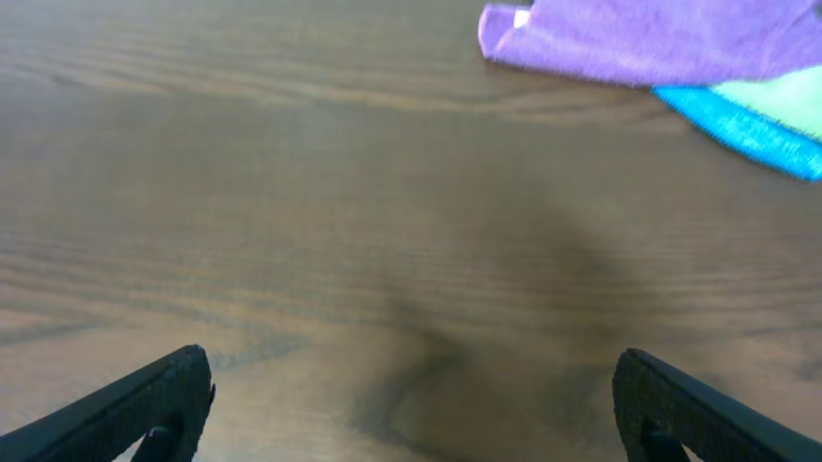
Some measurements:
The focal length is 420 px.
### what's the in-plane offset to the lilac terry cloth located at 632,42 from the tool tip's line
Report lengths in inches. Use a full sentence.
For a straight-on approach to the lilac terry cloth located at 632,42, shift the end effector 6.8 inches right and 2.7 inches up.

### I need the approach-axis distance from the fingertips to the lilac terry cloth located at 632,42. Report lengths in inches. Use a full sentence.
Along where the gripper points, the separation between its tips and the lilac terry cloth located at 632,42 is 11.1 inches.

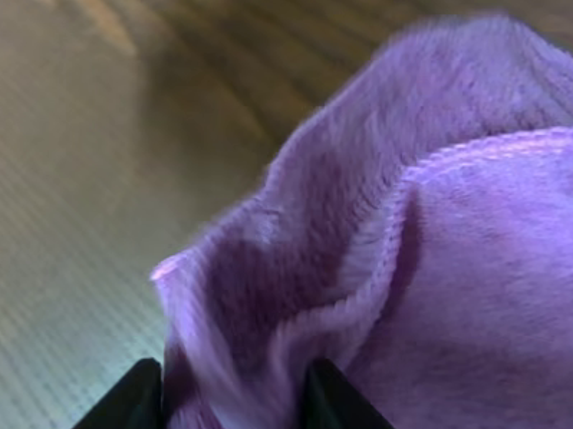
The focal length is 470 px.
### what's the in-plane offset to the lilac terry cloth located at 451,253 from the tool tip's line
Report lengths in inches. Use a full sentence.
For a straight-on approach to the lilac terry cloth, shift the end effector 2.4 inches right and 0.4 inches up.

### I need the approach-axis distance from the fingertips to the lilac terry cloth. Report lengths in inches. Use a full sentence.
Along where the gripper points, the separation between its tips and the lilac terry cloth is 1.7 inches.

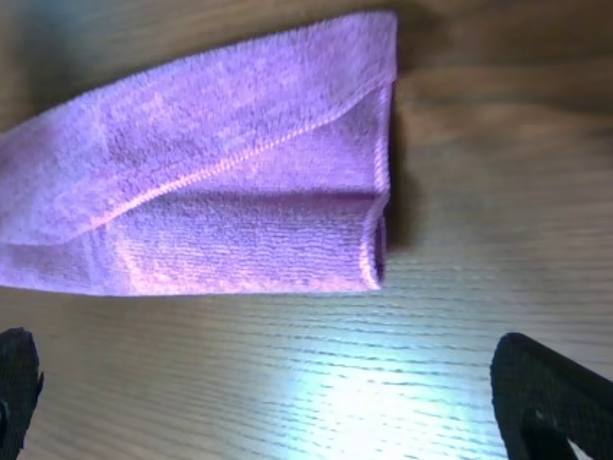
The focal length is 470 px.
### I need the approach-axis distance from the fingertips to the lilac terry cloth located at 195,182. Report lengths in inches. Use a full sentence.
Along where the gripper points, the separation between its tips and the lilac terry cloth is 5.5 inches.

